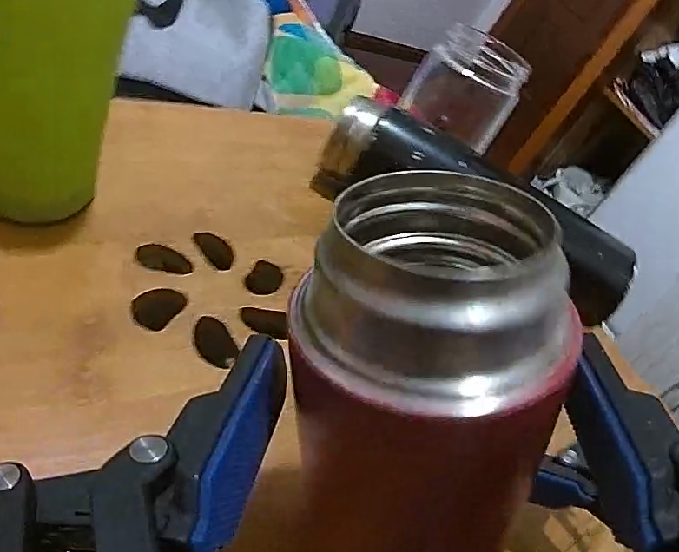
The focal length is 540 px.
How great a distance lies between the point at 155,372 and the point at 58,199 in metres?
0.085

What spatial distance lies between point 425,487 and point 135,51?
0.410 meters

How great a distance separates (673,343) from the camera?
0.876m

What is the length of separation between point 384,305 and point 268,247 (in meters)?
0.188

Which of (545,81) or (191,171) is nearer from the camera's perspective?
(191,171)

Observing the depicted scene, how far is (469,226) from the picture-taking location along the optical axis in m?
0.114

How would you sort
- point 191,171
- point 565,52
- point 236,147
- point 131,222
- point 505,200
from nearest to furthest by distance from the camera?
point 505,200 → point 131,222 → point 191,171 → point 236,147 → point 565,52

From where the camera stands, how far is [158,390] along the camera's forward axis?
0.185 m

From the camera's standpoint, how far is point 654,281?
131.1cm

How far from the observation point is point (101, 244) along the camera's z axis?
21.8 cm

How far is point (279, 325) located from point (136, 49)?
29.3cm

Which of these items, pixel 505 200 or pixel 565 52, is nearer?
pixel 505 200

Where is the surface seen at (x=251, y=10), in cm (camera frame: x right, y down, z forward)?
(-10.0, -27.0, 50.2)

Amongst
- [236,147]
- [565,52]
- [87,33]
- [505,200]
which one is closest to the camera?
[505,200]

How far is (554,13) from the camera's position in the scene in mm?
2062

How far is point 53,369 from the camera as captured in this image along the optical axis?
6.68 inches

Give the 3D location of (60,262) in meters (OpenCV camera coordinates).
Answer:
(-0.117, -0.002, 0.202)

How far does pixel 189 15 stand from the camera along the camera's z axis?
482 millimetres

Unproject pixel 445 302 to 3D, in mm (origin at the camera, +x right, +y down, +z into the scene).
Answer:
(16, 4, 81)

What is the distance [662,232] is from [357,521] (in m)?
1.469

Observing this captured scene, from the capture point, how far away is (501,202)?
10.9cm

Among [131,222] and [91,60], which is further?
[131,222]

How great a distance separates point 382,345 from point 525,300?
0.024 m
